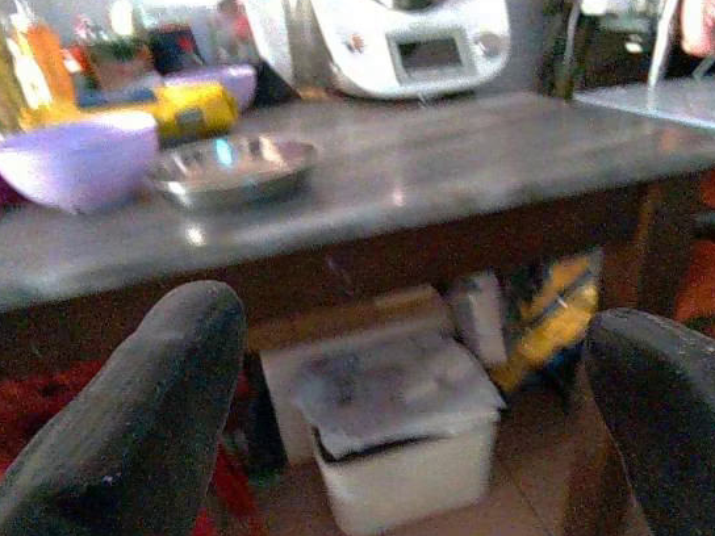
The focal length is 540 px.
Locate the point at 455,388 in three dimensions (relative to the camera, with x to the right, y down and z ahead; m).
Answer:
(0.167, 0.204, 0.890)

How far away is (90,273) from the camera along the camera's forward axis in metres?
0.381

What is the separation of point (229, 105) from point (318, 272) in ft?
1.175

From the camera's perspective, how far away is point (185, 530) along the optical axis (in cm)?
7.5

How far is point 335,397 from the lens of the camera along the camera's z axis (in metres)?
0.900

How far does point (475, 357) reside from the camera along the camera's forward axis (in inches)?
38.95

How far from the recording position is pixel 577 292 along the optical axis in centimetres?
84.7

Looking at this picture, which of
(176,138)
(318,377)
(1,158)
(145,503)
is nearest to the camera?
(145,503)

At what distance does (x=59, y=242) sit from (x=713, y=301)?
1108 mm

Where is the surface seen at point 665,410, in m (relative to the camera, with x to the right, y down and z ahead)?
(0.045, 0.021, 0.075)

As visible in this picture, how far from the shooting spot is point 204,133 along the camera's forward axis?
69.9cm

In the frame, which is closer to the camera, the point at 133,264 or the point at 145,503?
the point at 145,503

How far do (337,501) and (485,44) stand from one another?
76.6cm

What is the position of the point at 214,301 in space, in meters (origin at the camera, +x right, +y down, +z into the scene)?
(-0.024, 0.006, 0.091)

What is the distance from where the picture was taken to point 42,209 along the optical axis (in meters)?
0.494

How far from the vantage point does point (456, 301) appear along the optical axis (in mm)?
1042

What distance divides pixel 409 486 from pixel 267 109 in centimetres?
67.1

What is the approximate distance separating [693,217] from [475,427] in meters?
0.484

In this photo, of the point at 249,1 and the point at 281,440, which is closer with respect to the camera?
the point at 249,1

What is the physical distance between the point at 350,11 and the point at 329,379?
598 millimetres

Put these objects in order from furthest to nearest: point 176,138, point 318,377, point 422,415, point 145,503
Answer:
point 318,377
point 422,415
point 176,138
point 145,503

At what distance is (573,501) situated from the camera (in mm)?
794

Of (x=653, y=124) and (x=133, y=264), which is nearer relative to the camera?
(x=133, y=264)
